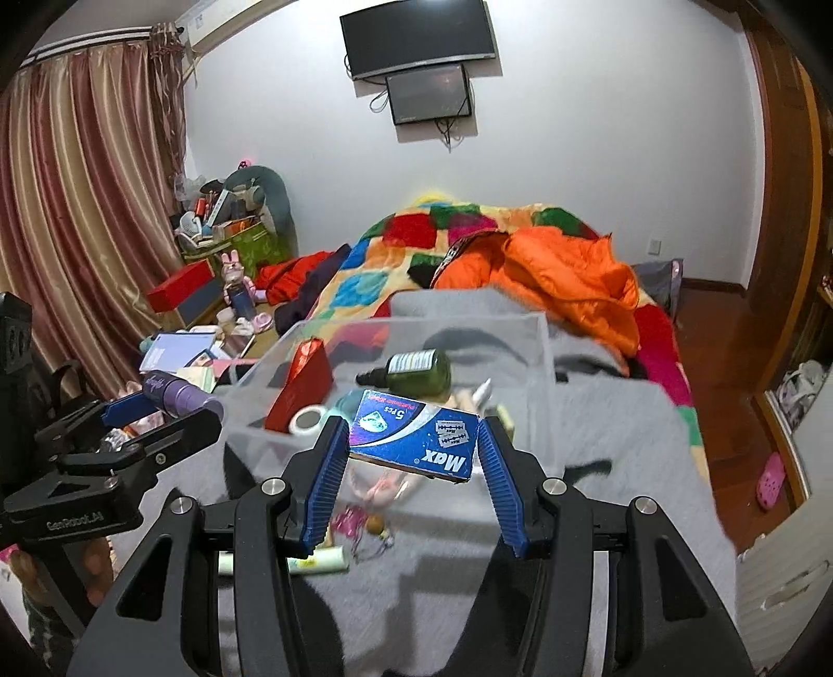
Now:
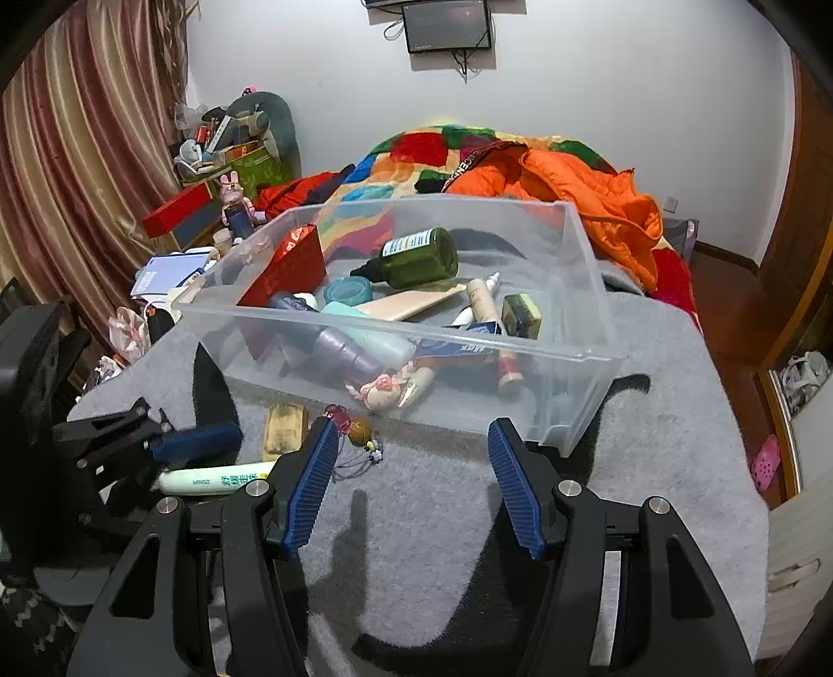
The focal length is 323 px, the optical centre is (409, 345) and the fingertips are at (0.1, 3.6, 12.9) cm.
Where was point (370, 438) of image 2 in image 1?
[383, 529]
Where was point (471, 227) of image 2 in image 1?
[460, 327]
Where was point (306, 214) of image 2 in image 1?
[313, 326]
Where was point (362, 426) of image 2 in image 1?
[376, 520]
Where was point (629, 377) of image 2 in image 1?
[592, 464]
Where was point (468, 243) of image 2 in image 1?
[459, 343]
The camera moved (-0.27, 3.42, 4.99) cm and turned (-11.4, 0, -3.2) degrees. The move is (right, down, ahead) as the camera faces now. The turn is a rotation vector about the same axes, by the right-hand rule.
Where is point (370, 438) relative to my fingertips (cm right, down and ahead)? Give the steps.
In image 1: (383, 529)
Lens distortion: too large to triangulate
Depth by eye ≈ 17.1 cm
Right of the camera ≈ -2.1 cm
Down from the camera ≈ 5.1 cm
From the fingertips = (right, down, depth) − fingertips = (-2.1, 5.1, 17.1) − (0.1, 3.6, 12.9) = (-2.2, 1.5, 4.2) cm
Between the fingers? no
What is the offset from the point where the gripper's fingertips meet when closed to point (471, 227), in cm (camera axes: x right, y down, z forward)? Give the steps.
In image 1: (460, 327)
Lens distortion: too large to triangulate
Depth by eye ≈ 24.2 cm
Right of the camera ≈ 5.0 cm
Down from the camera ≈ -9.5 cm
From the fingertips = (right, down, depth) − fingertips = (5.0, -9.5, 24.2) − (0.1, 3.6, 12.9) = (4.9, -13.1, 11.3) cm
Between the fingers? no
